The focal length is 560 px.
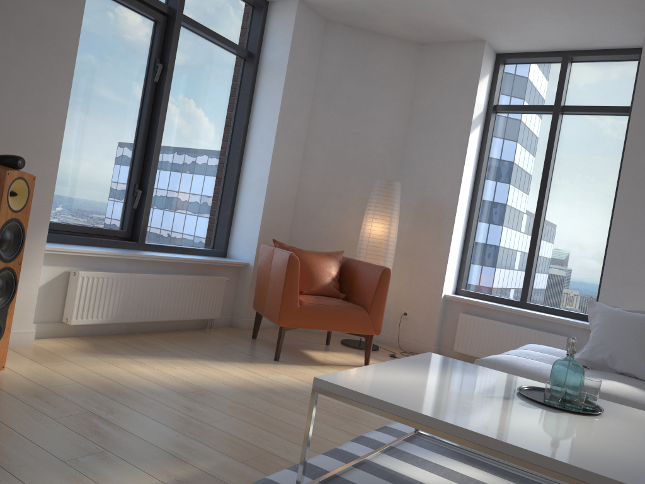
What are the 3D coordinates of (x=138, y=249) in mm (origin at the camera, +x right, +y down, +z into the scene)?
(-1436, 61, 4355)

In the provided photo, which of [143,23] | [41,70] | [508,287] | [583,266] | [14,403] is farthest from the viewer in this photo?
[508,287]

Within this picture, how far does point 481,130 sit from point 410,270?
153 cm

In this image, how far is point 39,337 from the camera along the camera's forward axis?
3569mm

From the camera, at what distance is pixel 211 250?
5.02m

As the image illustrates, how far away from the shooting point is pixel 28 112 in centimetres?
317

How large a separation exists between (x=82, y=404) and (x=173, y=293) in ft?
5.88

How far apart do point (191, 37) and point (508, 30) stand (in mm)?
2740

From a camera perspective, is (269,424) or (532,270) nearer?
(269,424)

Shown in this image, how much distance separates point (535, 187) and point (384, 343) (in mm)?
2075

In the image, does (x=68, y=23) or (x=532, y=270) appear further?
(x=532, y=270)

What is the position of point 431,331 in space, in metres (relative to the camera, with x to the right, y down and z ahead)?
(1.02, 0.84, 5.25)

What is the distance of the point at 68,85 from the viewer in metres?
3.34

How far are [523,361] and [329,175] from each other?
2.81 m

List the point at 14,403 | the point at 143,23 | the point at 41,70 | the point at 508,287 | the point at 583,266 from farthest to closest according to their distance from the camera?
the point at 508,287, the point at 583,266, the point at 143,23, the point at 41,70, the point at 14,403

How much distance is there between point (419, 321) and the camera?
5321 mm

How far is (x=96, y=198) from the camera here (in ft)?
13.6

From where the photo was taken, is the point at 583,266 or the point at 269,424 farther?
the point at 583,266

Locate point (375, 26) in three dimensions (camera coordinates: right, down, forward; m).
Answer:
(0.50, -2.05, 5.33)

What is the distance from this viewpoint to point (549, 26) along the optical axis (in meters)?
4.68

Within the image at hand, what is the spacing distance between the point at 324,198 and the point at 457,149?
1343mm

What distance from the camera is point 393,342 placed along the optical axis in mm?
5431

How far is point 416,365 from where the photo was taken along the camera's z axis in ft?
8.25
